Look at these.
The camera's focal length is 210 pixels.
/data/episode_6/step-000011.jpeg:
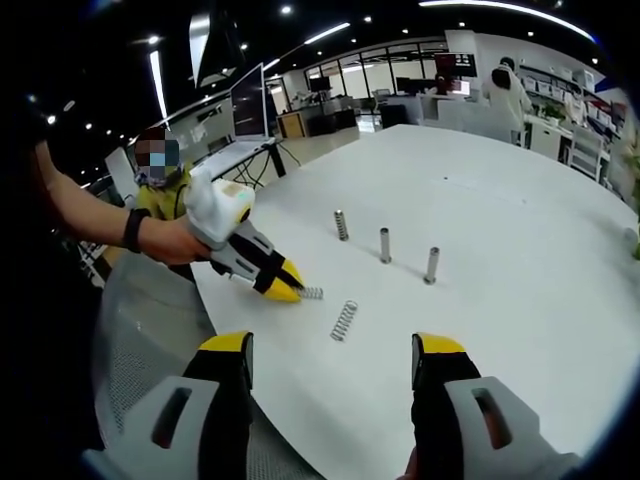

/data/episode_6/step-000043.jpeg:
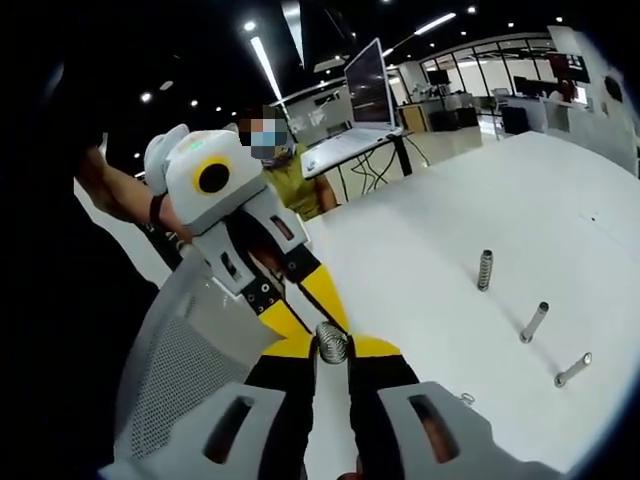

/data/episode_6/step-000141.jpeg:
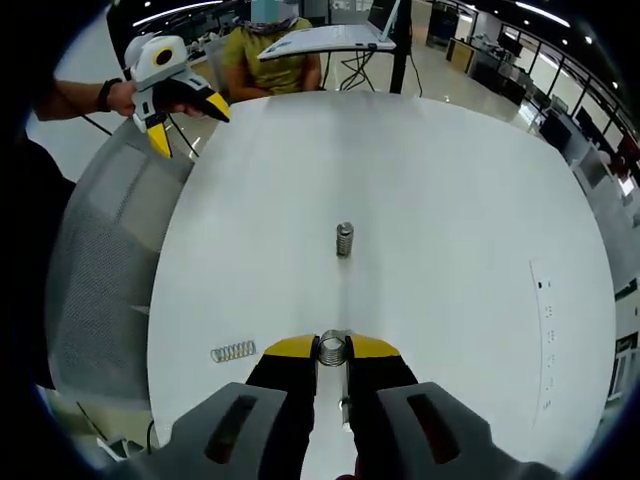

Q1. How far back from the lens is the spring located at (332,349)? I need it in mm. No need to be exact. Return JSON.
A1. {"answer_mm": 107}

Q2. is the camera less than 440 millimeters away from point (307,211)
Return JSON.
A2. {"answer": true}

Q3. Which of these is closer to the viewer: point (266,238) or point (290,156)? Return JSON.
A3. {"answer": "point (266,238)"}

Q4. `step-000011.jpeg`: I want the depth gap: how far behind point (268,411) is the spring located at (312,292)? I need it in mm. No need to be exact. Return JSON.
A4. {"answer_mm": 122}

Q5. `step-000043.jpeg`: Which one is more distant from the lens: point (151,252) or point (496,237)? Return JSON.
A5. {"answer": "point (151,252)"}

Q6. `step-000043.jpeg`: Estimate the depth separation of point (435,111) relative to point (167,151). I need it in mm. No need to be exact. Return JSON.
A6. {"answer_mm": 3571}

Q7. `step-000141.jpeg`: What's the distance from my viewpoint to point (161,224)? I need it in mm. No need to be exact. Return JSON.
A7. {"answer_mm": 285}

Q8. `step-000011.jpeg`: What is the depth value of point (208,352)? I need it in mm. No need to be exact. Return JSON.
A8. {"answer_mm": 78}

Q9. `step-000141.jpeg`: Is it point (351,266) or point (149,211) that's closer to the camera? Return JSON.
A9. {"answer": "point (351,266)"}

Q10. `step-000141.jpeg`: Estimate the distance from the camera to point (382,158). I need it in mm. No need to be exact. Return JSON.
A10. {"answer_mm": 301}

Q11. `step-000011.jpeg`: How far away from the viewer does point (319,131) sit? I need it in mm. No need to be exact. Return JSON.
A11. {"answer_mm": 4667}

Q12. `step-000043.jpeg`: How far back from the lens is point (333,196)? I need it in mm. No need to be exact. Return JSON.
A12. {"answer_mm": 1143}

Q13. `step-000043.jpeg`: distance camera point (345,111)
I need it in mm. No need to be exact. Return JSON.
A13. {"answer_mm": 4939}

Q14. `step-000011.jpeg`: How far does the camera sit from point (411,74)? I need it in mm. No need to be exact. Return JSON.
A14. {"answer_mm": 4191}

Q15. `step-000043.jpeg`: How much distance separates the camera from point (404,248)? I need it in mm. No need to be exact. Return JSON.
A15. {"answer_mm": 338}

